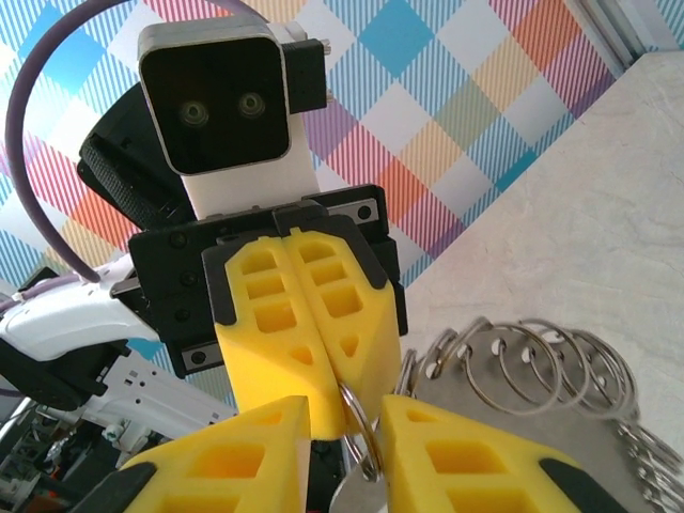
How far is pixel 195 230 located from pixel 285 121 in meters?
0.051

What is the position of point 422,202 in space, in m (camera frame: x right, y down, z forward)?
(0.155, -0.100, 0.759)

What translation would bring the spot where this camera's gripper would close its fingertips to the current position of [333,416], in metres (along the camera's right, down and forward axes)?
(-0.002, 0.001, 0.003)

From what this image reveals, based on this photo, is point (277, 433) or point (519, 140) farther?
point (519, 140)

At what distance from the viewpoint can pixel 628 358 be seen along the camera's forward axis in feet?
1.268

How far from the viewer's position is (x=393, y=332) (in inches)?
4.59

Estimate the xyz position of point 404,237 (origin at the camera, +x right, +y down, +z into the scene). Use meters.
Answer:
(0.126, -0.037, 0.782)

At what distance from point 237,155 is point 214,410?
439mm

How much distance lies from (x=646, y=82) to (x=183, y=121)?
707 mm

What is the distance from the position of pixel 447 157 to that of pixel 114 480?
2.422ft

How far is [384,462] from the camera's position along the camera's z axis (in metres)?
0.084

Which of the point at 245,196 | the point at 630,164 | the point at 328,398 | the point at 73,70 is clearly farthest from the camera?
the point at 73,70

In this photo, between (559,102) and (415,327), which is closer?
(415,327)

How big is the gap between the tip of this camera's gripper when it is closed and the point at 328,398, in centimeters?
0.5

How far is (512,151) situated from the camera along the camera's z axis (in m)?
0.745

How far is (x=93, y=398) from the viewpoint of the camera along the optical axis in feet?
1.409

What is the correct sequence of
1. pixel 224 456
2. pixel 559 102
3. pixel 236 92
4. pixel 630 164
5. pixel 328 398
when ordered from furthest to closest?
1. pixel 559 102
2. pixel 630 164
3. pixel 236 92
4. pixel 328 398
5. pixel 224 456

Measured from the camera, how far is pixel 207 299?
162 millimetres

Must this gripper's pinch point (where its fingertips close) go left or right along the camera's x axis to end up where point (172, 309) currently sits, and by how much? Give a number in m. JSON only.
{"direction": "left", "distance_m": 0.064}

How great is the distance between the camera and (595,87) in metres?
0.718

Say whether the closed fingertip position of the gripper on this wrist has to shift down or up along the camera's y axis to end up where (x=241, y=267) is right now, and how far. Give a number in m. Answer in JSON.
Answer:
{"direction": "up", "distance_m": 0.032}

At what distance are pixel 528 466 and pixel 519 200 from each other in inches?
25.99

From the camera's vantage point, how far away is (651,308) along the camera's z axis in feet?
1.306

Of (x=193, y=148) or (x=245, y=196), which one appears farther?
(x=245, y=196)

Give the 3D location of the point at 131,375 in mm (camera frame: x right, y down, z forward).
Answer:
(-225, 129, 458)

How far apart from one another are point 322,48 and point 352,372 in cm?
10.3

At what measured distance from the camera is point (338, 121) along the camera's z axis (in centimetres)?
68.4
